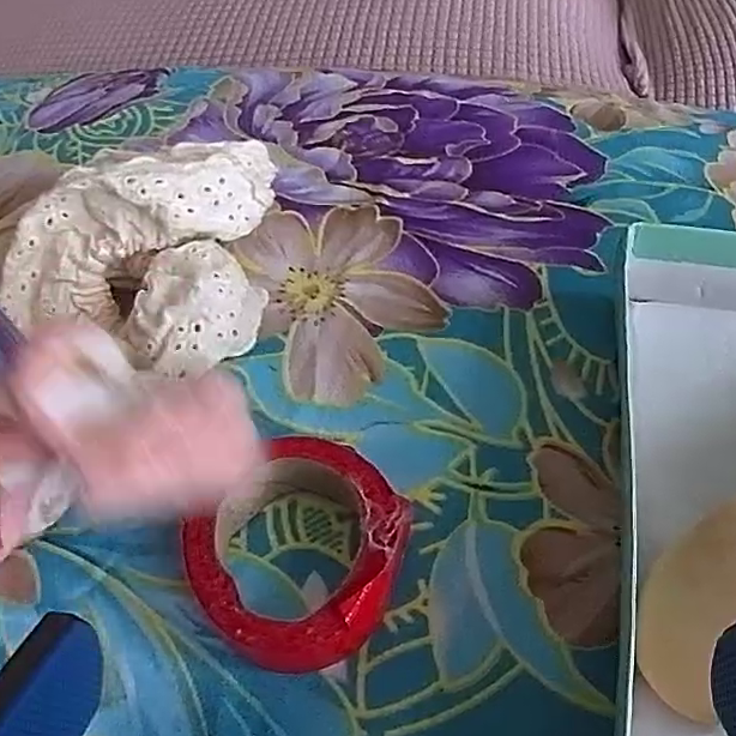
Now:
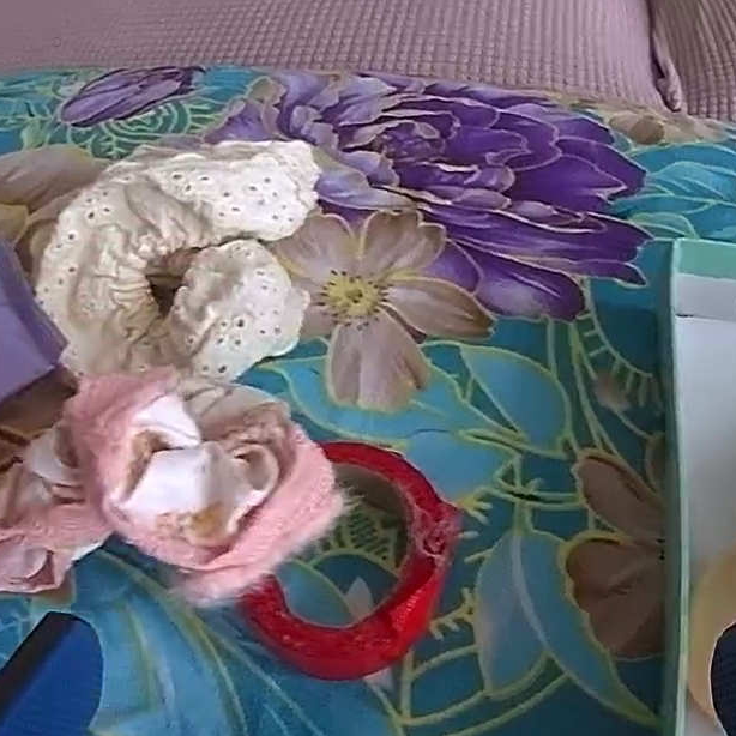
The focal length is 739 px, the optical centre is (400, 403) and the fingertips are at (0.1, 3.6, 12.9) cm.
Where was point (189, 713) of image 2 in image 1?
[150, 709]
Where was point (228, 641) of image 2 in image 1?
[186, 637]
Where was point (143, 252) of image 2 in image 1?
[102, 256]
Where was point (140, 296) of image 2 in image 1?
[101, 300]
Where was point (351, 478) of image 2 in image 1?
[304, 472]
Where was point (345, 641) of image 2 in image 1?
[297, 635]
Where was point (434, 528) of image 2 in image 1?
[385, 520]
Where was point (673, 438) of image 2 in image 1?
[625, 423]
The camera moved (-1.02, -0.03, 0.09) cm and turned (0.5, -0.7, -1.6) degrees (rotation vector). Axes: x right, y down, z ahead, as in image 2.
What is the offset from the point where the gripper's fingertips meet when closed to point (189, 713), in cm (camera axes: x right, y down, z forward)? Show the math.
In image 1: (150, 709)
Lens distortion: too large to triangulate
Estimated depth ≈ 15.5 cm
Right of the camera ≈ -4.9 cm
Down from the camera ≈ 7.2 cm
From the fingertips = (right, down, depth) - fingertips = (-4.9, 7.2, 15.5) - (0.1, 3.6, 12.9) = (-5.0, 3.6, 2.6) cm
Between the fingers? no
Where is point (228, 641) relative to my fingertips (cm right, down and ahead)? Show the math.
In image 1: (186, 637)
Lens distortion: too large to triangulate
Estimated depth ≈ 16.5 cm
Right of the camera ≈ -4.1 cm
Down from the camera ≈ 5.6 cm
From the fingertips = (right, down, depth) - fingertips = (-4.1, 5.6, 16.5) - (0.1, 3.6, 12.9) = (-4.2, 2.0, 3.6) cm
Between the fingers? no
